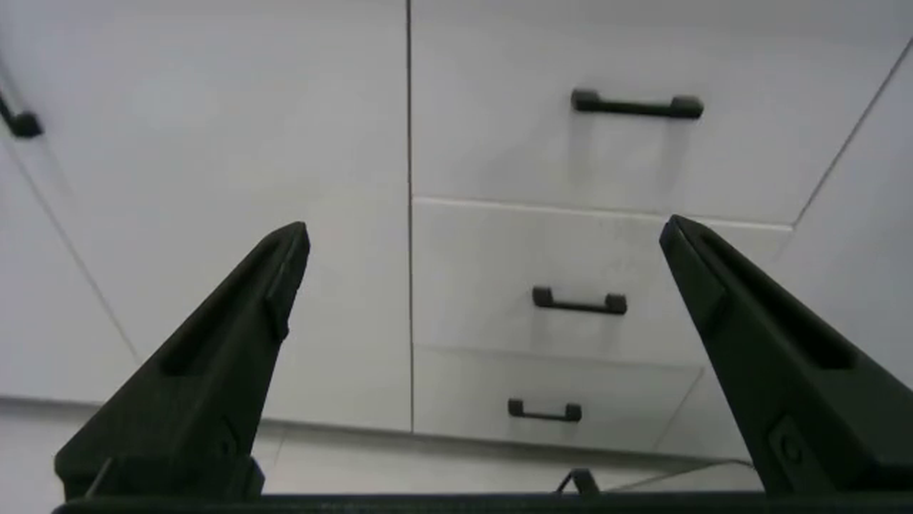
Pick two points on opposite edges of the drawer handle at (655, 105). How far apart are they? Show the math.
Real size ≈ 10.2 cm
Edges: (571, 100), (702, 108)
Apparent size = √((702 - 571)² + (108 - 100)²) = 131 px
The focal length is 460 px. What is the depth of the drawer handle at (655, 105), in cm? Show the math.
Distance = focal length × real size / apparent size = 460 × 10.2 / 131 = 35.8 cm
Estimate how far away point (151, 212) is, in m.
0.461
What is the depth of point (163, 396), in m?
0.073
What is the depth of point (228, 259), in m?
0.499
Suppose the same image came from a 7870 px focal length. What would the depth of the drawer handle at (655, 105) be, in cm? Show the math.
Distance = focal length × real size / apparent size = 7870 × 10.2 / 131 = 612.8 cm
